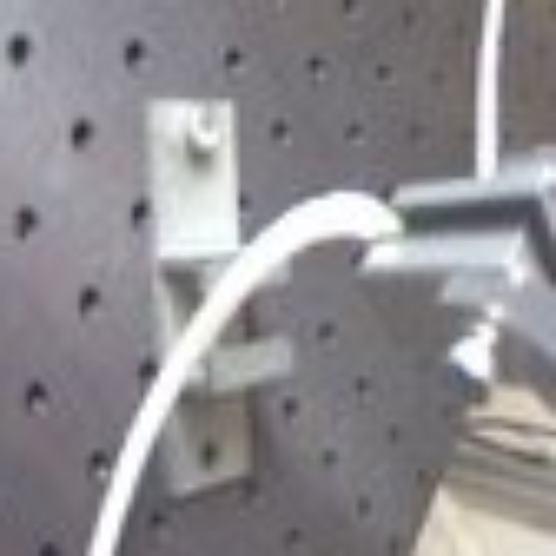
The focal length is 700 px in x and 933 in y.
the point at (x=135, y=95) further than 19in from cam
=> no
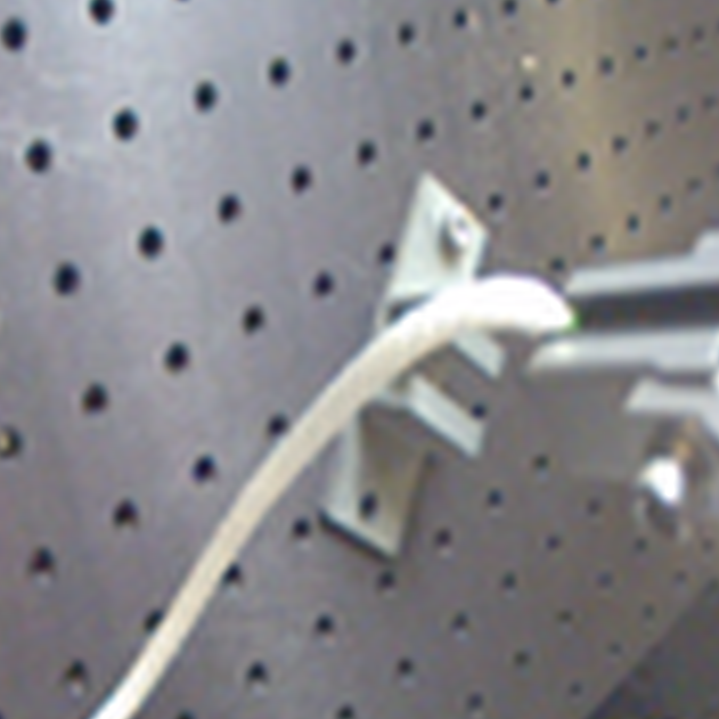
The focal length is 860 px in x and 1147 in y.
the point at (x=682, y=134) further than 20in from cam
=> no
